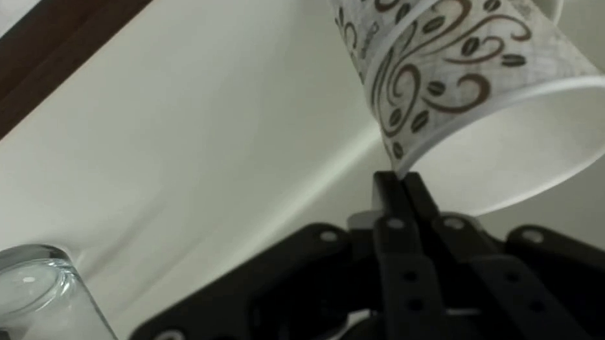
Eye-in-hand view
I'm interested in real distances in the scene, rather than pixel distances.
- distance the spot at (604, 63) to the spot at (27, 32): 46.5 cm
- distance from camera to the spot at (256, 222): 48.0 cm
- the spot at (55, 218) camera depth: 29.1 cm
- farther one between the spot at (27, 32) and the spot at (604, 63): the spot at (604, 63)
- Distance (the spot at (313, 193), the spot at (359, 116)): 9.8 cm
